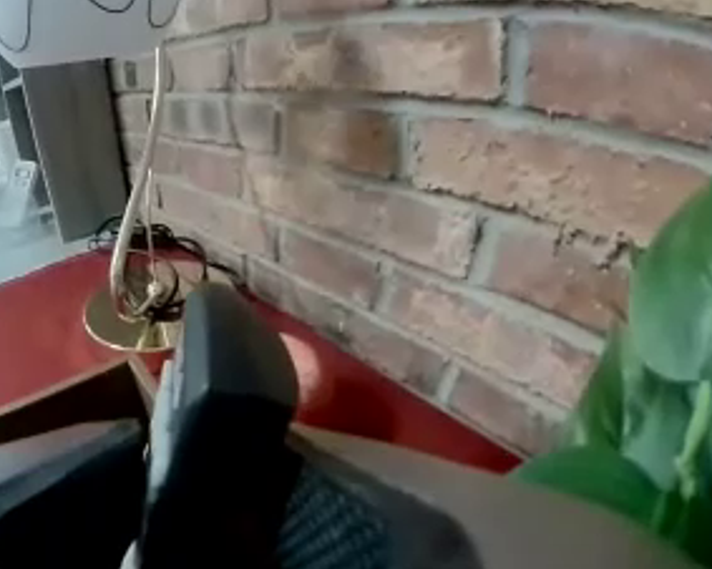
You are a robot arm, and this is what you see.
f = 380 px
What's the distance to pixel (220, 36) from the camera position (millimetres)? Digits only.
292
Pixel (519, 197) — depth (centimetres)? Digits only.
22.2
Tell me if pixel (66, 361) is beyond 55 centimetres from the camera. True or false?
False
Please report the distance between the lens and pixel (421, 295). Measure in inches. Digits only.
11.3
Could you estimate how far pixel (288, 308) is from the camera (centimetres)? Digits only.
38.0
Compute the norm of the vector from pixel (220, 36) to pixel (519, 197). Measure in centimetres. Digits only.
28.2
